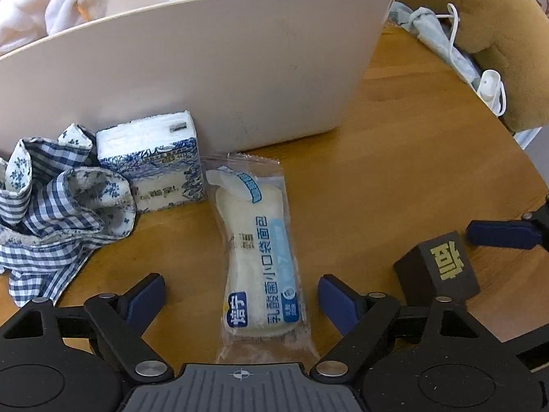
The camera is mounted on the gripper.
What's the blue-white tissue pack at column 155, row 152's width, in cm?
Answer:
Approximately 4.0 centimeters.
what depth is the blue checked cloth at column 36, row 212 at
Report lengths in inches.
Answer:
Depth: 4.4 inches.
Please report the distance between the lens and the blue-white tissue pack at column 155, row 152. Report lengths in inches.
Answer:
Its depth is about 5.0 inches.
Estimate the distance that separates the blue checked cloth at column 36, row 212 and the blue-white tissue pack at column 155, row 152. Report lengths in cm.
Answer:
~6.0 centimeters
